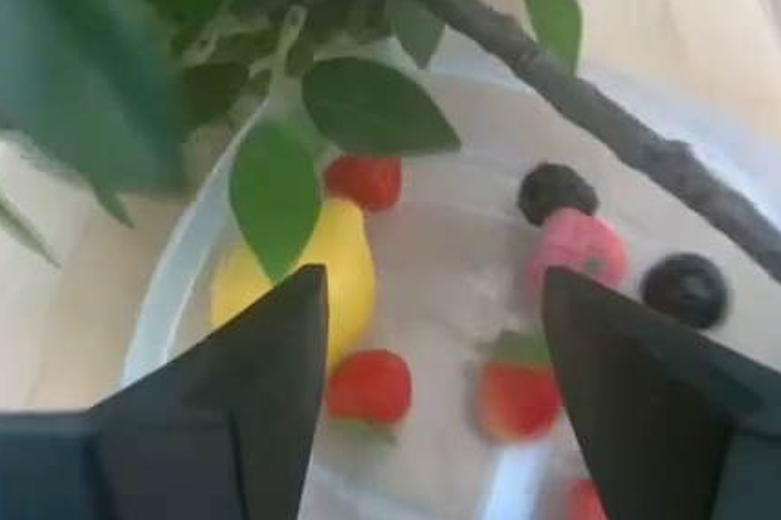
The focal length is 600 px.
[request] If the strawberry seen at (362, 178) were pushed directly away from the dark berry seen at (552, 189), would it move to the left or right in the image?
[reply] left
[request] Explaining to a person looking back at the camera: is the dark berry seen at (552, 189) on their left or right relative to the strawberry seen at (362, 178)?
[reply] left
